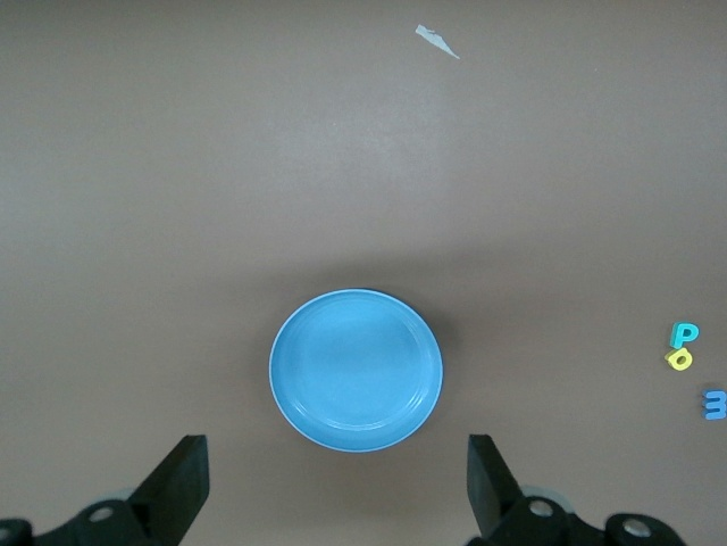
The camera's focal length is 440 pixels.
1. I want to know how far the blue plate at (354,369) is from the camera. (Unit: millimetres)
roughly 517 millimetres
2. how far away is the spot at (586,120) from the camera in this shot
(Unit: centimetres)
roughly 46.6 centimetres
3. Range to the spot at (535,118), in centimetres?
roughly 46.7 centimetres
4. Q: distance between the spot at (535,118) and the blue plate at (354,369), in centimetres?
roughly 34.1 centimetres
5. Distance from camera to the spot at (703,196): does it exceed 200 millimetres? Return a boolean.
true
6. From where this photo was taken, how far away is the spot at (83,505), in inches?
roughly 22.2 inches
